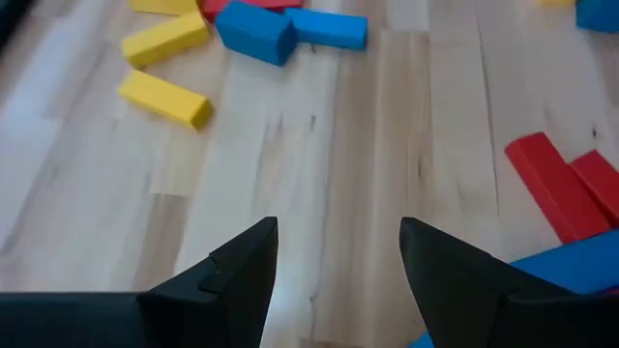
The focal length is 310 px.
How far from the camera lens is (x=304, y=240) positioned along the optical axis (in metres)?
0.22

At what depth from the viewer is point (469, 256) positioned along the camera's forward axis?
0.241ft

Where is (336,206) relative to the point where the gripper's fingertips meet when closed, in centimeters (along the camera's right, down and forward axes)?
(0.7, 0.2, 11.6)

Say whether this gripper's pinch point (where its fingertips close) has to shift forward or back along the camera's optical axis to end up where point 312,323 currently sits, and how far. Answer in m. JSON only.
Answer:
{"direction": "forward", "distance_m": 0.088}

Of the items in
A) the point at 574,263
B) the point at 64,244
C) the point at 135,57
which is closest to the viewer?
the point at 574,263

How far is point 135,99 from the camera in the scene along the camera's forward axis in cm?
25.4

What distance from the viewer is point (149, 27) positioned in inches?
11.98

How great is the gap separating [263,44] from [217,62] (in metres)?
0.05

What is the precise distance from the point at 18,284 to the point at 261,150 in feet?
0.64

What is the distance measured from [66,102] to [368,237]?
0.28 metres

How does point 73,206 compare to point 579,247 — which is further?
point 73,206

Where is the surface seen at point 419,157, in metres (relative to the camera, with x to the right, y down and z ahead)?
(0.081, -0.015, 0.237)

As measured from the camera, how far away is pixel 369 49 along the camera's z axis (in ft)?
0.91

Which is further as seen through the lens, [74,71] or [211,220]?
[74,71]

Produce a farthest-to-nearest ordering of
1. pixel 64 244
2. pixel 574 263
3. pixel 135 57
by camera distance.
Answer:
pixel 135 57
pixel 64 244
pixel 574 263

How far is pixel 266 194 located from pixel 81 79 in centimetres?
21.1

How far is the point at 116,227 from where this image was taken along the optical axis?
0.23 m

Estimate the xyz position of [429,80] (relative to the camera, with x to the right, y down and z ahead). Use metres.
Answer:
(0.099, -0.081, 0.263)

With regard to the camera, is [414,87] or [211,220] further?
[414,87]

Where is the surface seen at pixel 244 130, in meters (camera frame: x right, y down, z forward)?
(-0.055, -0.037, 0.254)

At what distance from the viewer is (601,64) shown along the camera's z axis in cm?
25.9

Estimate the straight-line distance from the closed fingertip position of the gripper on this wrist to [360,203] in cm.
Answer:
11.9

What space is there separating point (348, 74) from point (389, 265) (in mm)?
160

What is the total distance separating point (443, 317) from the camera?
7.8cm

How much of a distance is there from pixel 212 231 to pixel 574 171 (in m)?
0.26

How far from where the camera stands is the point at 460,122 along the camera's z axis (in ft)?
0.81

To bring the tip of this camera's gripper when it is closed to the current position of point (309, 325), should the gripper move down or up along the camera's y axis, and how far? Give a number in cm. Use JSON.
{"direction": "down", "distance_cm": 7.5}
